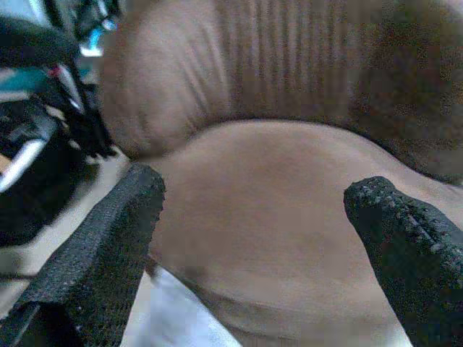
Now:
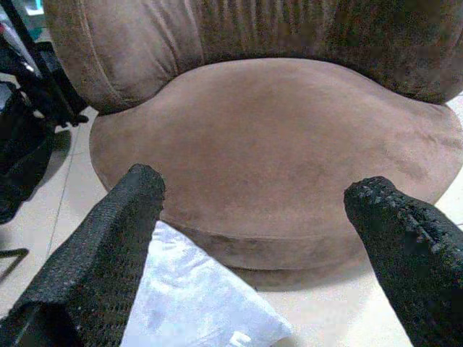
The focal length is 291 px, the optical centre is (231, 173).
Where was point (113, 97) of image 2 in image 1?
[143, 146]
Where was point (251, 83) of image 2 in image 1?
[271, 145]
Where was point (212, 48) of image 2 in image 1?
[239, 107]
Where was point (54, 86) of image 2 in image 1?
[93, 122]
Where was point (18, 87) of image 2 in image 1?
[62, 119]
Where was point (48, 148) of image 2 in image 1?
[78, 177]
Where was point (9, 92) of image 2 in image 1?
[54, 124]
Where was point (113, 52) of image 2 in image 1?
[149, 108]
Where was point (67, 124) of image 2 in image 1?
[99, 156]
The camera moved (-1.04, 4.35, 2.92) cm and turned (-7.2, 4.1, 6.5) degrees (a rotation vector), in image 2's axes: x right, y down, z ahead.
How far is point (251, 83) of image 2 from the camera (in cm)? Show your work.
In image 1: (271, 145)
Lens distortion: small
Without the rotation = (271, 145) rotated by (7.2, -4.1, -6.5) degrees = (245, 105)
Shift in y = 105 − 83 = 22 px
Pixels from centre = 105 − 173 = -68 px
Depth = (focal length × move down − pixels from centre × move ahead) ÷ shift = (291 × 4.35 − (-68) × 2.92) ÷ 22 = (1265.85 − (-198.56)) ÷ 22 = 1464.41 ÷ 22 = 66.6 cm
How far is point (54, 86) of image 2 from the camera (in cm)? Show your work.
In image 1: (93, 122)
Lens distortion: small
Without the rotation = (93, 122) rotated by (7.2, -4.1, -6.5) degrees = (55, 99)
Shift in y = 99 − 86 = 13 px
Pixels from centre = 99 − 173 = -74 px
Depth = (focal length × move down − pixels from centre × move ahead) ÷ shift = (291 × 4.35 − (-74) × 2.92) ÷ 13 = (1265.85 − (-216.08)) ÷ 13 = 1481.93 ÷ 13 = 114.0 cm
